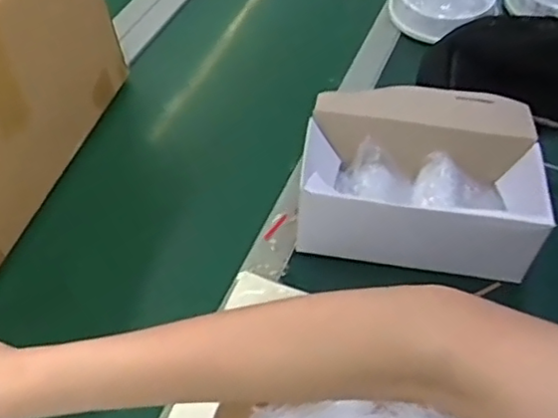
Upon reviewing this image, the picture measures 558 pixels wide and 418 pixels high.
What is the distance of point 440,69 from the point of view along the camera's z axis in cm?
79.6

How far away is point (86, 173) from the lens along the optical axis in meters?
0.734

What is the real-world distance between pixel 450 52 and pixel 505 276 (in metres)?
0.303

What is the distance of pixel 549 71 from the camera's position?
34.72 inches

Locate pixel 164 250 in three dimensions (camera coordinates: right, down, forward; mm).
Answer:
(-134, 48, 728)

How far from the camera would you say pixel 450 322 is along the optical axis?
34.9 centimetres

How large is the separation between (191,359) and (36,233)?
1.367 feet

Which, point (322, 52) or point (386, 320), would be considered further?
point (322, 52)

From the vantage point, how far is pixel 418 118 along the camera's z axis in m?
0.684

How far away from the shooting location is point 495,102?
0.672 m

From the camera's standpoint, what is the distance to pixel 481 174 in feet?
2.273

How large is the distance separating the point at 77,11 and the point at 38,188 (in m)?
0.215

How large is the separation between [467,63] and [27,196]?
1.840 ft

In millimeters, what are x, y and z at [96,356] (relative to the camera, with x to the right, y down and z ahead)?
(-111, 89, 378)

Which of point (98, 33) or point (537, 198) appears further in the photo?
point (98, 33)

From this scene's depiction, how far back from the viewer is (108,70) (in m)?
0.797

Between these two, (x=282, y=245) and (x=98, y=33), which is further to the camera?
(x=98, y=33)

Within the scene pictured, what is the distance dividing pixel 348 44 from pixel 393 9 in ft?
0.342

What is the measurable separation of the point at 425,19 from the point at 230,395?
2.228 feet

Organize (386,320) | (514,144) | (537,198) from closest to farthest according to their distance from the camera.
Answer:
(386,320), (537,198), (514,144)

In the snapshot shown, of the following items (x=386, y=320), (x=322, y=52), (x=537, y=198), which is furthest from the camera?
(x=322, y=52)

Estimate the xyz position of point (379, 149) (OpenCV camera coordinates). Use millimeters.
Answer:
(104, -62, 650)

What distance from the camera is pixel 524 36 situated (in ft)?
2.830
